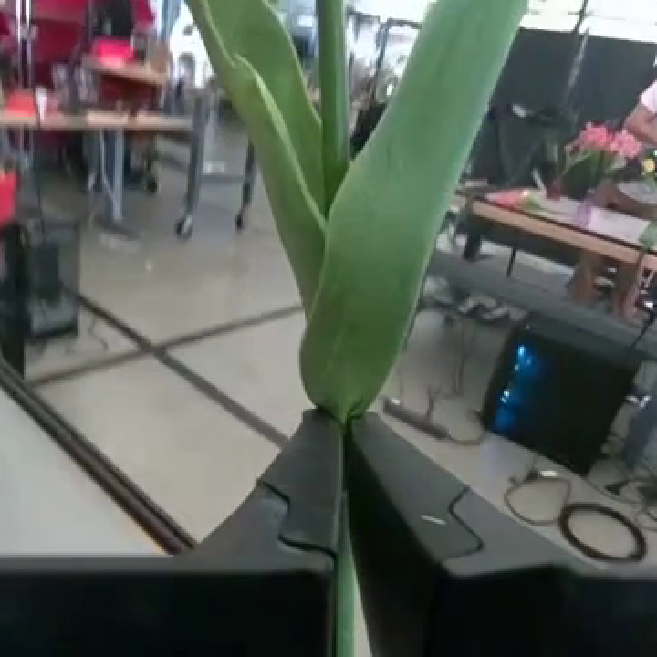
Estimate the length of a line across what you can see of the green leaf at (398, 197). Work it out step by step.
Real size: about 1.8 cm
Endpoints: (345, 178), (445, 214)
Size in pixels = sqrt((445 - 345)^2 + (214 - 178)^2) = 106 px
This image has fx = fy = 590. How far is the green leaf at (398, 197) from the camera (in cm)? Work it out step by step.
Distance = focal length * real size / size in pixels = 590 * 1.8 / 106 = 10.0 cm
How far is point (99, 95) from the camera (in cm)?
355.7
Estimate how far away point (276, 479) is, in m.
0.076
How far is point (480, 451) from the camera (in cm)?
225.2
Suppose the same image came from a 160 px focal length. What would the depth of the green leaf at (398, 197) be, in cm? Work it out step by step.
Distance = focal length * real size / size in pixels = 160 * 1.8 / 106 = 2.7 cm
